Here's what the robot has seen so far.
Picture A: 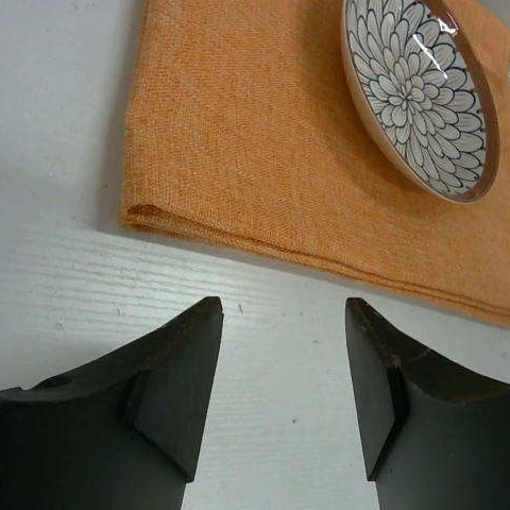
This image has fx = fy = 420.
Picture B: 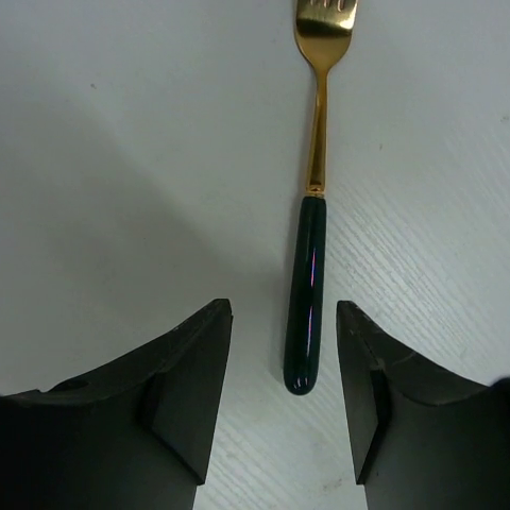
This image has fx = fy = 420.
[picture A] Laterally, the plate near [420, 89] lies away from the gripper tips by 4 inches to the right.
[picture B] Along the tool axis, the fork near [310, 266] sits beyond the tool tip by 1 inch.
